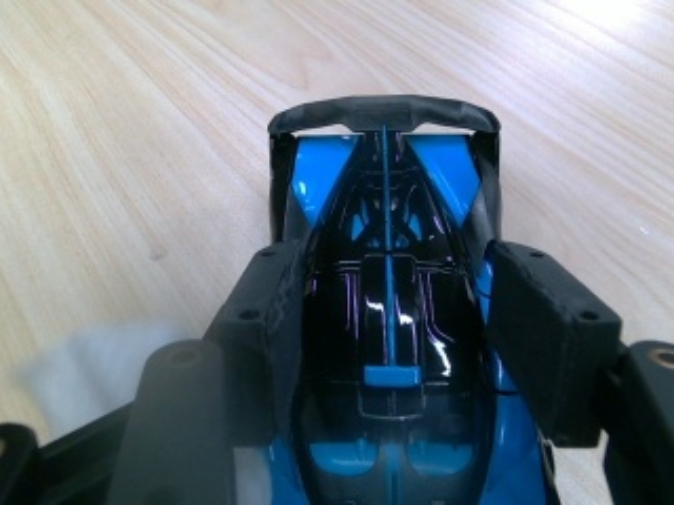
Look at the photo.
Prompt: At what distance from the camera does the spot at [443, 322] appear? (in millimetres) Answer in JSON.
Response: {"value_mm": 86}

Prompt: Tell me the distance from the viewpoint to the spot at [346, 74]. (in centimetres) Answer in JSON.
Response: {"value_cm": 20.1}

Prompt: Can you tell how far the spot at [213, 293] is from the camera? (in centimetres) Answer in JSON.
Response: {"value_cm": 14.4}

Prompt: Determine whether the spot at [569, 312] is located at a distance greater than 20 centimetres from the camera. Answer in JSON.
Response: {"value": false}

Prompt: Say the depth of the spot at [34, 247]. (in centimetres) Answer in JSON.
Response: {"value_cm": 15.8}

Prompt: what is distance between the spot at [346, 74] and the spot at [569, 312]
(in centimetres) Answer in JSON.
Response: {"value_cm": 16.3}

